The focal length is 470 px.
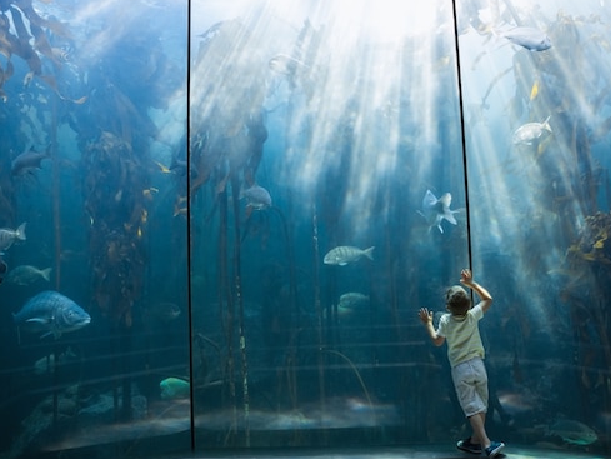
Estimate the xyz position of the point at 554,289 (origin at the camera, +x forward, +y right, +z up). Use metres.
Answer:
(6.02, 3.23, -0.78)

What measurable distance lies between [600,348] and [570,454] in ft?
7.35

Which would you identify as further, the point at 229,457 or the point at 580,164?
the point at 580,164

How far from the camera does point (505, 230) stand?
6.87 metres

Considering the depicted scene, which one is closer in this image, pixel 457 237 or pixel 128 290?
pixel 128 290

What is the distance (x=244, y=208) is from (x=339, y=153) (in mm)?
2553

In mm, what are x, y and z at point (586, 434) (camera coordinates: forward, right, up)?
(5299, 3196, -2325)

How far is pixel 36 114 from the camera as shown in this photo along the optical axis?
663 centimetres

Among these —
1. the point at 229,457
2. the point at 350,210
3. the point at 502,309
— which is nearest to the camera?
the point at 229,457

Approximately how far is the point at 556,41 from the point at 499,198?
7.44 feet

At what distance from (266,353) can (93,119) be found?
411 centimetres

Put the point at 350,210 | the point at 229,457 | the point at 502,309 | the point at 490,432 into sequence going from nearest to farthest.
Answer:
the point at 229,457 < the point at 490,432 < the point at 502,309 < the point at 350,210

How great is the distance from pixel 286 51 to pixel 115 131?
2.92 meters

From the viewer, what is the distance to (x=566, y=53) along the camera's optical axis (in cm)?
608

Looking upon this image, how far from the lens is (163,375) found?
6301 millimetres

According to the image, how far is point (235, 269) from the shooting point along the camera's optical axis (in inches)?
269

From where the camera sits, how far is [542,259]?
641 centimetres

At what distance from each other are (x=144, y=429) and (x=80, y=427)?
28.9 inches

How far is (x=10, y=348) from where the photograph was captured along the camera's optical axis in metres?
6.39

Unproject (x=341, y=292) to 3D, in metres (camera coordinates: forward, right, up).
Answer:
(8.58, 0.67, -1.13)

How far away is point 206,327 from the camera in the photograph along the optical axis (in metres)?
6.51

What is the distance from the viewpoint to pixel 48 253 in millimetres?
6827

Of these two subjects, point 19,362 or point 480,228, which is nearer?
point 19,362
